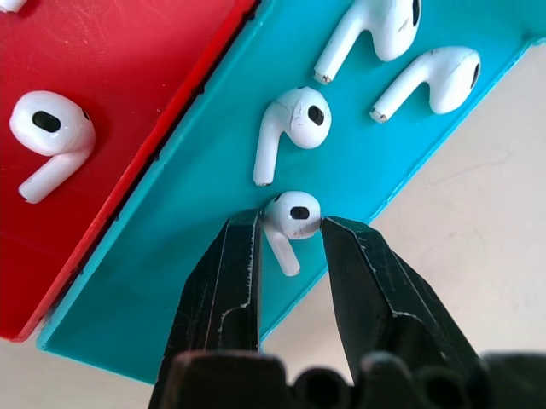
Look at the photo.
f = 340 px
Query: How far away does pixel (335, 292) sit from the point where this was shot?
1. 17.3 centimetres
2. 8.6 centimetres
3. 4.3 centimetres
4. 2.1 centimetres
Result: 2
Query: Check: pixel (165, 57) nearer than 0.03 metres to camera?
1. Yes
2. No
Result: 2
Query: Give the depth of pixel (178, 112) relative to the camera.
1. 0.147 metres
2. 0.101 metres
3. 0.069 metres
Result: 3
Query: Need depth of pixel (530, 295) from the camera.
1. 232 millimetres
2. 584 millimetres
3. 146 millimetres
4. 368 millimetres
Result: 3
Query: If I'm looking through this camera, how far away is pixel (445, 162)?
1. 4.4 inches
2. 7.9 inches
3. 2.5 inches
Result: 1
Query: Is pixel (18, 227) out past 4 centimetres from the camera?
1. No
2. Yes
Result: 2
